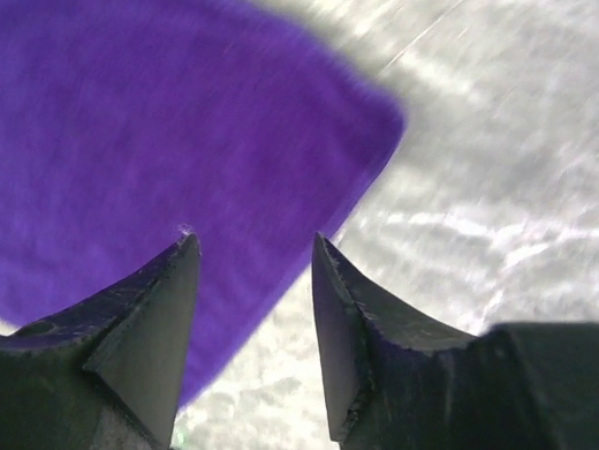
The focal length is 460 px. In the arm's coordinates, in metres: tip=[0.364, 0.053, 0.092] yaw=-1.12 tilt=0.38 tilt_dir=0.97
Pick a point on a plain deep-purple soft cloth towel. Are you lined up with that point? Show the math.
Plain deep-purple soft cloth towel: pixel (95, 103)
Where the gripper would land: (292, 143)
Gap right in the image ≈ -0.100 m
Gap up in the image ≈ 0.014 m
Image right, in the arm's axes = (cos(yaw), sin(yaw)) = (cos(-1.12), sin(-1.12)) = (0.436, -0.900)
Image up, in the arm's axes = (-sin(yaw), cos(yaw)) = (0.900, 0.436)
Move = gap right × image right + gap up × image up = -0.100 × (0.436, -0.900) + 0.014 × (0.900, 0.436) = (-0.031, 0.096) m
Target = tip + move = (0.364, 0.053) + (-0.031, 0.096) = (0.333, 0.149) m
Length of the move = √((-0.031)² + 0.096²) = 0.101 m
Lined up (within 0.02 m)? 0.101 ≥ 0.02, so no
